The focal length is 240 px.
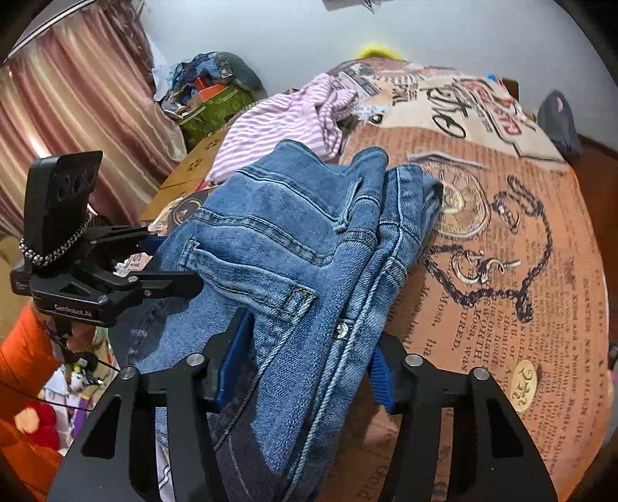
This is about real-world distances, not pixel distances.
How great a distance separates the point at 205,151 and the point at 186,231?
0.860 m

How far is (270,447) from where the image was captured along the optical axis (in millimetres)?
74

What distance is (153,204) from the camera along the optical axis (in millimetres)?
793

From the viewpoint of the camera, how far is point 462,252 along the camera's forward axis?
18.1 cm

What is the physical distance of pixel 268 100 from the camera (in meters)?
0.459

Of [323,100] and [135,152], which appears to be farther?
[135,152]

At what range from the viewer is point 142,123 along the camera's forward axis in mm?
1324

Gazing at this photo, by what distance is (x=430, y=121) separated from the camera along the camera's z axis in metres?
0.297

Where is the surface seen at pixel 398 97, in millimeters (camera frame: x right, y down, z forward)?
(238, -387, 450)

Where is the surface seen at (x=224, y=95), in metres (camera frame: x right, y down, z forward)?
(-0.551, -1.163, 1.373)

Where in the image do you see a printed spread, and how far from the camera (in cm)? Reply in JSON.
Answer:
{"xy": [502, 239], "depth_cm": 18.6}

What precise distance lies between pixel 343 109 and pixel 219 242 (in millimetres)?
390

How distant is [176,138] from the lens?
153.2 cm

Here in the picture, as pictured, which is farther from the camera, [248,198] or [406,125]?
[406,125]

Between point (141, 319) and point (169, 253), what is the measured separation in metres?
0.059

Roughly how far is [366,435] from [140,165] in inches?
76.50

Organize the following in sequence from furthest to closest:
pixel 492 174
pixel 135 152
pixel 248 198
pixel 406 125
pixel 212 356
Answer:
1. pixel 135 152
2. pixel 406 125
3. pixel 492 174
4. pixel 248 198
5. pixel 212 356

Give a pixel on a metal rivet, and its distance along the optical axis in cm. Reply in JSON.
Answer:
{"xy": [342, 329], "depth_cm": 9.8}

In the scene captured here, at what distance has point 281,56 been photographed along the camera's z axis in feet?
4.028
